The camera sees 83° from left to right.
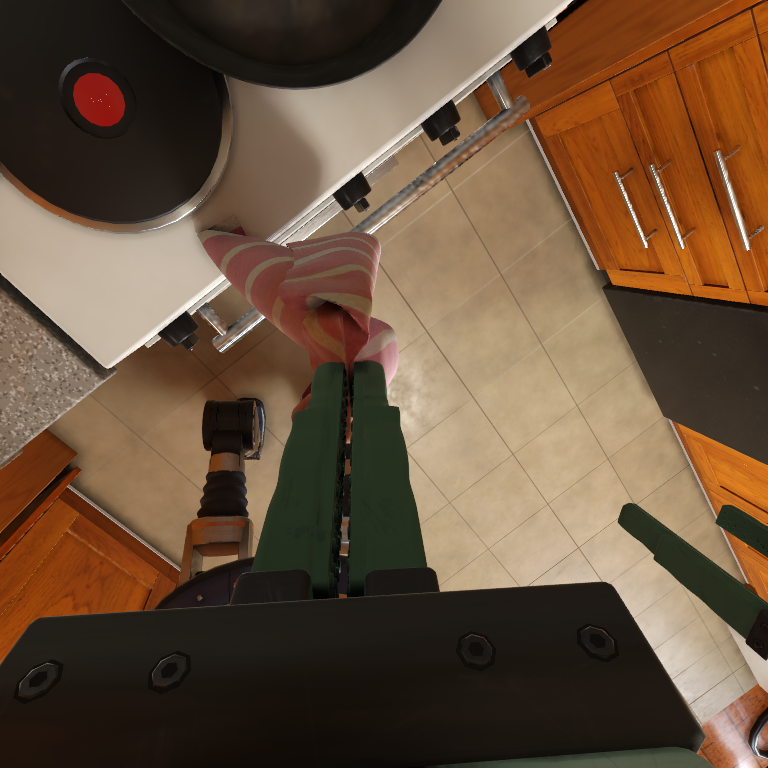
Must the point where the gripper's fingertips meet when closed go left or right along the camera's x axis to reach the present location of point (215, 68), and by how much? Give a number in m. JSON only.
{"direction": "left", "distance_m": 0.104}

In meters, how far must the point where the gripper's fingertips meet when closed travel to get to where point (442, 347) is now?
1.301

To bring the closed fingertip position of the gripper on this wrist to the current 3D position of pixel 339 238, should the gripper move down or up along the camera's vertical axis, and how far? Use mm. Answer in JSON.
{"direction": "up", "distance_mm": 99}

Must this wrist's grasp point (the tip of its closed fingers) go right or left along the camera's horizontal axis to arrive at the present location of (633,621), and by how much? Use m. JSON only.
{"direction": "right", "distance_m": 0.046}

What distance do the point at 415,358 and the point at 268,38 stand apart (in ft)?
3.720

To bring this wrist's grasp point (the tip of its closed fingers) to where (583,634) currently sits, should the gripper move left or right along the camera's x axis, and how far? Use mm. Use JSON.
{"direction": "right", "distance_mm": 38}

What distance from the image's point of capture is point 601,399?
5.405 ft

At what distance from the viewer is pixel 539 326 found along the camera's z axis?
149.6 centimetres

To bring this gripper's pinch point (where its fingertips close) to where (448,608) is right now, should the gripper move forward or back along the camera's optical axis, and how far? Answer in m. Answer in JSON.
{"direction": "back", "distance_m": 0.110}

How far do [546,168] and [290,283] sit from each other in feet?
4.643

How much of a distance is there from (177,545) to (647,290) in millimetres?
1689

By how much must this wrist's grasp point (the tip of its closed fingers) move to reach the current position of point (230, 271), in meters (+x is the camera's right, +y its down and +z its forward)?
(-0.102, -0.083, 0.153)

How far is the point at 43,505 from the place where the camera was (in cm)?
113.1

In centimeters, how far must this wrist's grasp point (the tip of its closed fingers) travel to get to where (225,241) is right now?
24.2

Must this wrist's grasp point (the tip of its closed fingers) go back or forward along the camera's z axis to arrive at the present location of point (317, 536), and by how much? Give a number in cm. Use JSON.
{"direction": "back", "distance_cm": 8.4}

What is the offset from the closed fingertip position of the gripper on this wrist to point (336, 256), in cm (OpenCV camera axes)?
(-1.2, -6.6, 6.0)

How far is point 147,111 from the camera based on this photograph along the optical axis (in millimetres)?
339

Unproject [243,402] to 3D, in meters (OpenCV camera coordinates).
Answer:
(-0.312, 0.041, 0.952)

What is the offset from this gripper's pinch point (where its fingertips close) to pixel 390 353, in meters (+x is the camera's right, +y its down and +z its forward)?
(0.018, -0.022, 0.164)

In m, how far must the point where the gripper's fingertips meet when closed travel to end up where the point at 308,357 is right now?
1.219
